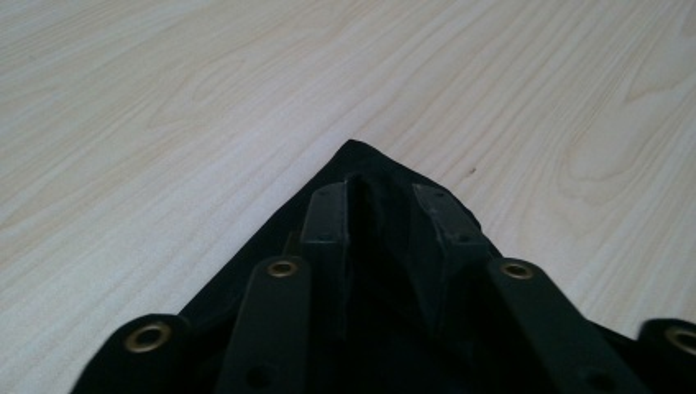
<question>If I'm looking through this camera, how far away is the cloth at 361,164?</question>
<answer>0.174m.</answer>
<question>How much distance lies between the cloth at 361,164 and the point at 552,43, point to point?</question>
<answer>0.157m.</answer>
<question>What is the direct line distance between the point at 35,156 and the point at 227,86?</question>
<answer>0.095m.</answer>
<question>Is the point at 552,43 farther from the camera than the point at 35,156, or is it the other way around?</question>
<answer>The point at 552,43.</answer>
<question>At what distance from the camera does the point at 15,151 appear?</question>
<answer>0.166m.</answer>
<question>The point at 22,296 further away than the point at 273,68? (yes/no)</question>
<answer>No.</answer>
